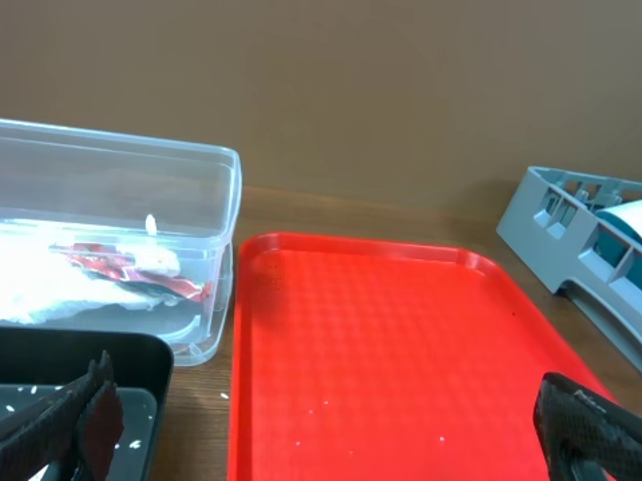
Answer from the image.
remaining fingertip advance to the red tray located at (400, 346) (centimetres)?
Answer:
22.4 centimetres.
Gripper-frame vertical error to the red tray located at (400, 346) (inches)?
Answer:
Down by 6.8 inches.
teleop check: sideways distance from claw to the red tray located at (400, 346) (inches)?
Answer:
Right by 2.4 inches.
